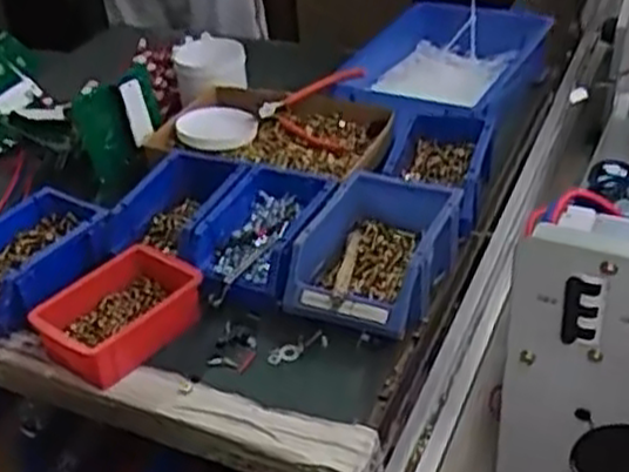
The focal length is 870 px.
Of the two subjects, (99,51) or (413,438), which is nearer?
(413,438)

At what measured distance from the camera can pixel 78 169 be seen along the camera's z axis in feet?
3.480

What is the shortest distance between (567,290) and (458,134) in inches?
20.50

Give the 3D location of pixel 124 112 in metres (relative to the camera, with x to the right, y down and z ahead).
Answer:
(-0.231, -0.151, 1.045)

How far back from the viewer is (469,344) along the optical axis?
845mm

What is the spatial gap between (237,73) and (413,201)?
0.351 metres

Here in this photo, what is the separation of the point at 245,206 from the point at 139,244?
134 millimetres

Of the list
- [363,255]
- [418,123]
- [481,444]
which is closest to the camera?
[481,444]

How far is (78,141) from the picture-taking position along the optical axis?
1061 mm

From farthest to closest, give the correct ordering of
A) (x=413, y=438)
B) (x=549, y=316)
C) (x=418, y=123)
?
1. (x=418, y=123)
2. (x=413, y=438)
3. (x=549, y=316)

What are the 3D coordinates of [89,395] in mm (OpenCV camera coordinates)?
(-208, 148, 795)

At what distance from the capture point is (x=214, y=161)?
38.94 inches

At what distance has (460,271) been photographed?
920 millimetres

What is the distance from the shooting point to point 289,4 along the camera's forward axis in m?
2.176

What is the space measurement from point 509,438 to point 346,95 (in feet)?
1.858

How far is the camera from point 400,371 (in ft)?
2.617

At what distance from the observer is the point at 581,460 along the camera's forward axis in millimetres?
603

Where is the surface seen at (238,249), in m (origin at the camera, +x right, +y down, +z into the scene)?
(-0.079, 0.014, 0.897)

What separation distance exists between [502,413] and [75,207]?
51.5 centimetres

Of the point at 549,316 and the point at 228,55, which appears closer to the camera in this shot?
the point at 549,316

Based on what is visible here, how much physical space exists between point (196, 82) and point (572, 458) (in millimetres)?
740

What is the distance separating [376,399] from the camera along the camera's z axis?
0.759 meters

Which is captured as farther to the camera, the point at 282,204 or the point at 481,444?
the point at 282,204
